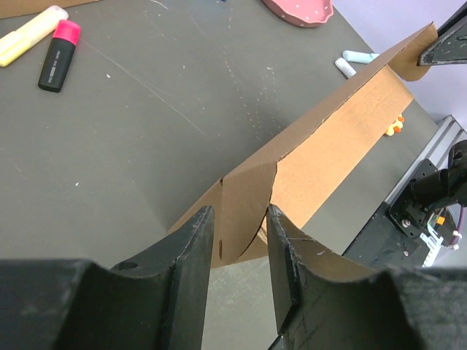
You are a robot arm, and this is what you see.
is it lined up with the cardboard located at (299,168) within 0.03 meters or not No.
How far away from the viewer does the cardboard located at (299,168) sit? I need it in m. Reply in plain English. Maybe 0.209 meters.
